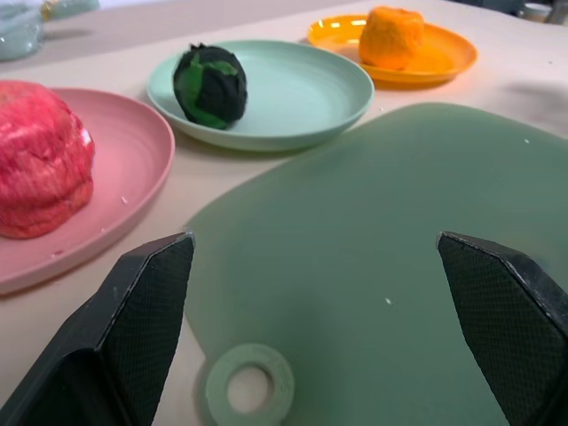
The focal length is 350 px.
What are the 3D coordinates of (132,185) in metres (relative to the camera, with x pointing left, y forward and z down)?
(0.095, 0.220, -0.018)

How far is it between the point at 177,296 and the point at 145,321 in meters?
0.02

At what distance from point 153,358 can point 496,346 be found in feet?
0.24

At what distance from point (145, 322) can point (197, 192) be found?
0.16 m

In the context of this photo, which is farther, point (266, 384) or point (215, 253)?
point (215, 253)

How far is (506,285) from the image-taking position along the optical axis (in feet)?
0.23

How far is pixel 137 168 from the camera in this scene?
0.23 metres

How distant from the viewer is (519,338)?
2.64 inches

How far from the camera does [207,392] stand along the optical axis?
135 mm

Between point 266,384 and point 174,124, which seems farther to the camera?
point 174,124

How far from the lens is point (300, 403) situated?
0.434ft

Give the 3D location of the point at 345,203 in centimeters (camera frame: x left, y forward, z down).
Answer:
(-3.9, 22.0, -0.7)

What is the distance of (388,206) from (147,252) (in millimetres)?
171

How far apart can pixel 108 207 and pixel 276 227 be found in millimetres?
100

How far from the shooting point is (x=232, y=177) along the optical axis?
0.24m

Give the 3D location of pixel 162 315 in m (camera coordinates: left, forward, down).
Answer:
(0.027, 0.078, 0.022)

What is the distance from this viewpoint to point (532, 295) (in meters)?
0.06

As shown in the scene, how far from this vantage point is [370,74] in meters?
0.35

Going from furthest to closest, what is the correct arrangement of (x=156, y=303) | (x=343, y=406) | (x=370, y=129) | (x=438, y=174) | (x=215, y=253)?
(x=370, y=129), (x=438, y=174), (x=215, y=253), (x=343, y=406), (x=156, y=303)

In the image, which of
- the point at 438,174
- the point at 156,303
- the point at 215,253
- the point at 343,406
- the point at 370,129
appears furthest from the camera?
the point at 370,129

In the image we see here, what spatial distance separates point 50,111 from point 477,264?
20.2 centimetres

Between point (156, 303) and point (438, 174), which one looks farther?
point (438, 174)

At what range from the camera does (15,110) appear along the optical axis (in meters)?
0.17
